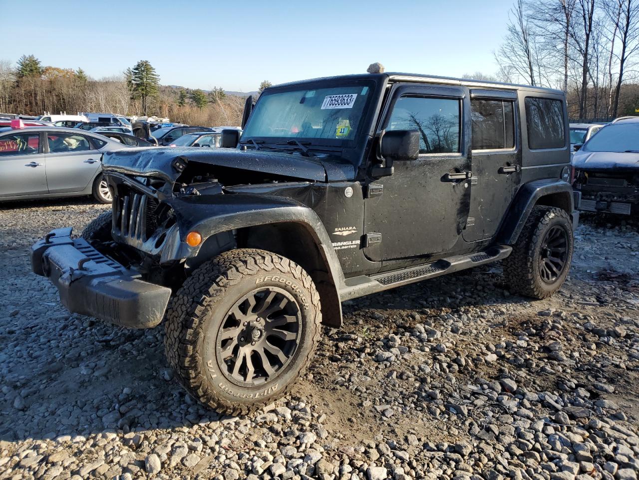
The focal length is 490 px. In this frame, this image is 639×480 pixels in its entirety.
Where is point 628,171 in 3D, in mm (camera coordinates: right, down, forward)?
(4692, -1034, 7426)

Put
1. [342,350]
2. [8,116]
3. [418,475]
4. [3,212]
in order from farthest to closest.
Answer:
[8,116], [3,212], [342,350], [418,475]

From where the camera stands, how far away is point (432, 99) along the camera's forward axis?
145 inches

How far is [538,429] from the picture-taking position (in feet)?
8.74

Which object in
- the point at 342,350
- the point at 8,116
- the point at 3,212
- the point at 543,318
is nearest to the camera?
the point at 342,350

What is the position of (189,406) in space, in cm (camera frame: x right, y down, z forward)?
(-75, 96, 283)

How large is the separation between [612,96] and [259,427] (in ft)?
93.0

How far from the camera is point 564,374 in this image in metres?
3.28

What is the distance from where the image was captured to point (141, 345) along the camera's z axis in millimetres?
3566

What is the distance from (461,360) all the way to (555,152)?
8.55ft

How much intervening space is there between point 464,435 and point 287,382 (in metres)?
1.01

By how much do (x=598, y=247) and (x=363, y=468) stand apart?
584 cm

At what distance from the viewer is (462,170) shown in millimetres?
3867

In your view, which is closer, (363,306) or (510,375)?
(510,375)

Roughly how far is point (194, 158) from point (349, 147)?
1097 millimetres

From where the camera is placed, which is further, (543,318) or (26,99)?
(26,99)

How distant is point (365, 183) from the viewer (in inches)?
129

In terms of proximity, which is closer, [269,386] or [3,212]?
[269,386]

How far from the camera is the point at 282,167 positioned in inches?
116

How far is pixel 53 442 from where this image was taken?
8.22ft

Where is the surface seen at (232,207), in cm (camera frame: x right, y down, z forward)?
(-47, -18, 264)

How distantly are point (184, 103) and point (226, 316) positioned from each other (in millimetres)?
66901

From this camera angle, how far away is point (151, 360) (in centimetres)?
334
